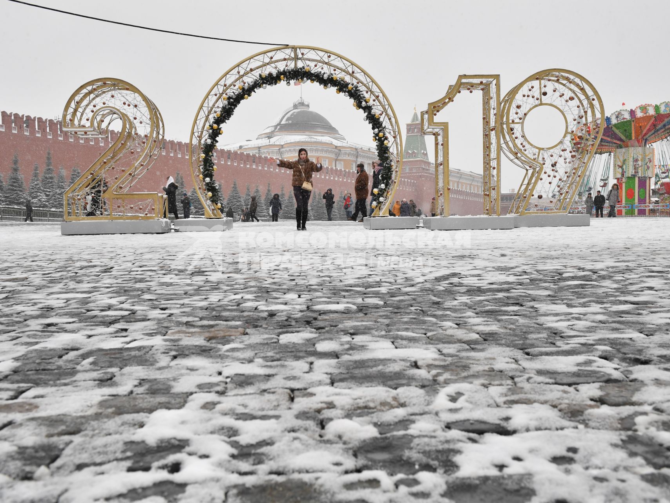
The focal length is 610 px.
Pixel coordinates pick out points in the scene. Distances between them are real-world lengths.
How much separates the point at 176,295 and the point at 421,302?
1.35 m

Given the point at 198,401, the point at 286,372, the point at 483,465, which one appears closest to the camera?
the point at 483,465

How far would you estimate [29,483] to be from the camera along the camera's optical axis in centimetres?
102

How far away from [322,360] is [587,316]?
4.33 feet

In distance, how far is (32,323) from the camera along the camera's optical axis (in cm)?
252

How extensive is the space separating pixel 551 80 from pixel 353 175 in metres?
39.2

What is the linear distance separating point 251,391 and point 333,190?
47532 mm

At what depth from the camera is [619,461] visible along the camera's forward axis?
1.11 meters

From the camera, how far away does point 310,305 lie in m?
3.00

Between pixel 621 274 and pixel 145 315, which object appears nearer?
pixel 145 315

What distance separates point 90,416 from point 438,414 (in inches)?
31.0

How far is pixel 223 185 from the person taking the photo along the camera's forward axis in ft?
129

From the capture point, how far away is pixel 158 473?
107 cm

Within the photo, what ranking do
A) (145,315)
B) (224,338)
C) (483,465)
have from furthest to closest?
1. (145,315)
2. (224,338)
3. (483,465)

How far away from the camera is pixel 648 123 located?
32217mm

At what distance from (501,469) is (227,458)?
0.50 m

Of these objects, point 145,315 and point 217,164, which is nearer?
point 145,315

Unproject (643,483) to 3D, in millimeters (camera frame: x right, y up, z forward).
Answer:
(513, -385, 1022)

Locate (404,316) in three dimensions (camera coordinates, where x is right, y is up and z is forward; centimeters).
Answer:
(31, -28, 267)

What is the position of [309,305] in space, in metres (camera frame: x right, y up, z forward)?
(-0.13, -0.27, 2.99)

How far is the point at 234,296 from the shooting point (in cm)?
331

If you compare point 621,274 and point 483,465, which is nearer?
point 483,465

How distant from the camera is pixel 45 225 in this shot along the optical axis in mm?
19227
